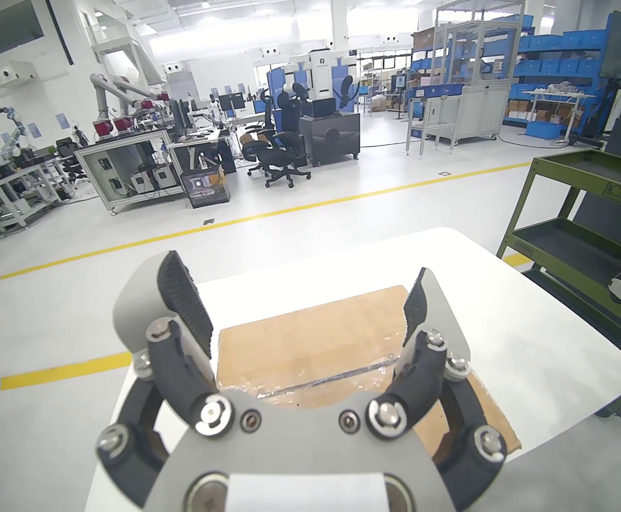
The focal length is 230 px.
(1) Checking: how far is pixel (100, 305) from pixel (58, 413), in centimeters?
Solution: Approximately 75 centimetres.
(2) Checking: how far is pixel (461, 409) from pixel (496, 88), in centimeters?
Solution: Approximately 462 centimetres.
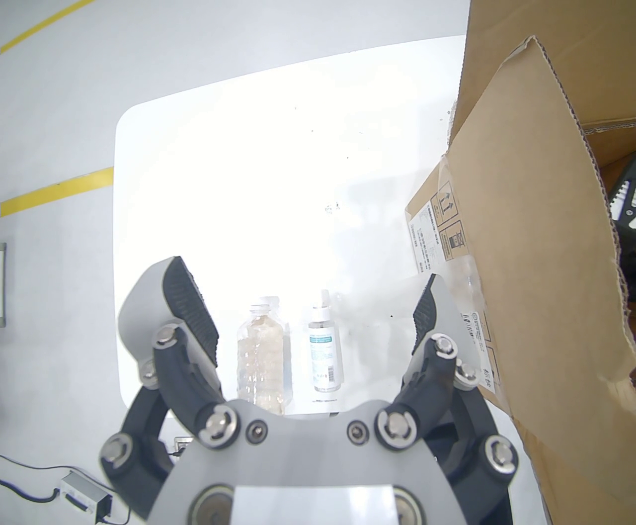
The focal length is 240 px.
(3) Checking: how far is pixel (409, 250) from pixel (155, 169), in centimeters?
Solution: Approximately 48 centimetres.
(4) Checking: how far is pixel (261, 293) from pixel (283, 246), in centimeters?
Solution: Approximately 8 centimetres.
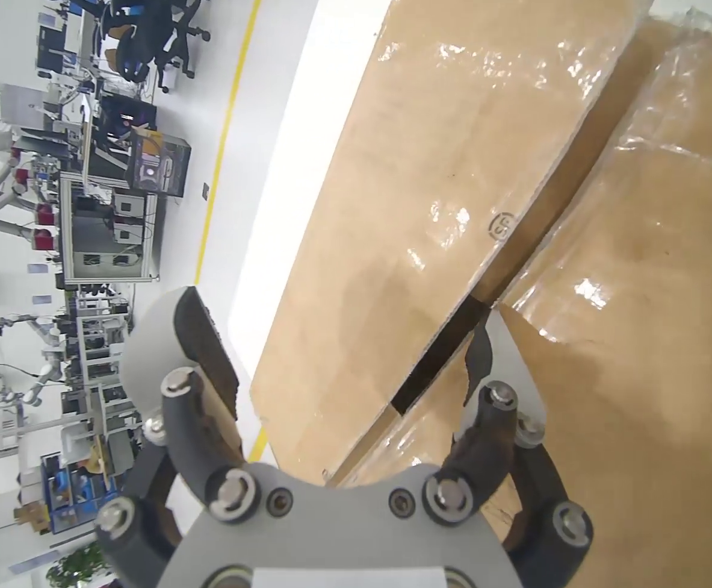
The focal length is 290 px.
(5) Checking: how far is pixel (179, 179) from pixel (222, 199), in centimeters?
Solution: Approximately 81 centimetres.
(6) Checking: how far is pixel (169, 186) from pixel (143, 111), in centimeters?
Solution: Approximately 127 centimetres.
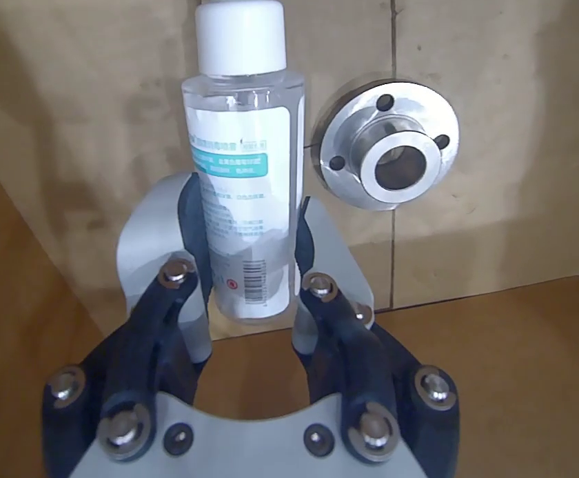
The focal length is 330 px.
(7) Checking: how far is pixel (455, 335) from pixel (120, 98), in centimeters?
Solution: Approximately 21 centimetres.
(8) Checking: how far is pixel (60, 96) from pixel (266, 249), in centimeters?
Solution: Approximately 10 centimetres.
